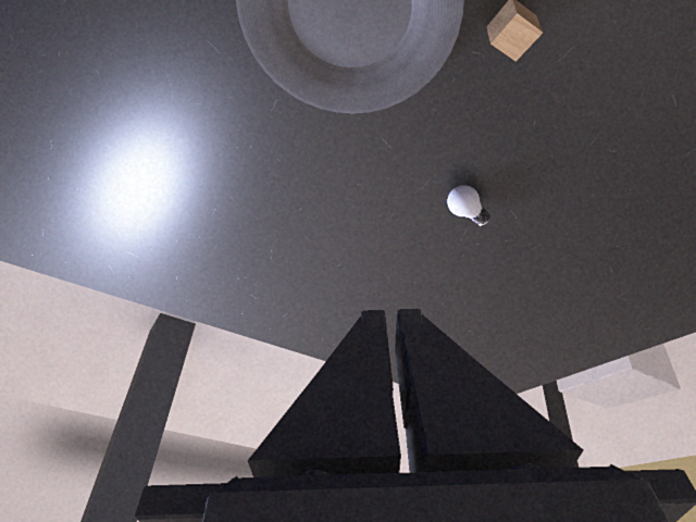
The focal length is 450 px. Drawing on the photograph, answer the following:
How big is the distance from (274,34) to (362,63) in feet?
0.229

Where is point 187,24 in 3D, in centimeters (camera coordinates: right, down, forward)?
(-12.1, -17.9, 34.1)

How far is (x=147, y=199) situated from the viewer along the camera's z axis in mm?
501

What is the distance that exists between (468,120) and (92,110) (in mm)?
337

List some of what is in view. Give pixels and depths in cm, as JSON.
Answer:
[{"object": "plate", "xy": [350, 48], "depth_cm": 34.4}, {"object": "cube", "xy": [513, 29], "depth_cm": 30.5}, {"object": "bulb", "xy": [468, 204], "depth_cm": 43.6}]

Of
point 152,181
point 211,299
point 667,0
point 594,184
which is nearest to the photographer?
point 667,0

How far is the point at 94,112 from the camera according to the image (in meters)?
0.411

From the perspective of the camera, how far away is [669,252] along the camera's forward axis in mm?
518

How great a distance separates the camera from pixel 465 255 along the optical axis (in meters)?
0.545

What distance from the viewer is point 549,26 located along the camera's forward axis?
32.5 centimetres

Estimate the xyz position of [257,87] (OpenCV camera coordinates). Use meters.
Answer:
(-0.077, -0.146, 0.380)

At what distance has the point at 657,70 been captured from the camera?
346mm

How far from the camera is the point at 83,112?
0.412 m

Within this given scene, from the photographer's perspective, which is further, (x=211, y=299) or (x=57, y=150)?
(x=211, y=299)

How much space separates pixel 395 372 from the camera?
842mm

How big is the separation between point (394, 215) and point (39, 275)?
2261 millimetres

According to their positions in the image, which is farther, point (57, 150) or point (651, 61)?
point (57, 150)

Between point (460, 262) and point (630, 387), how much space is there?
1736 millimetres
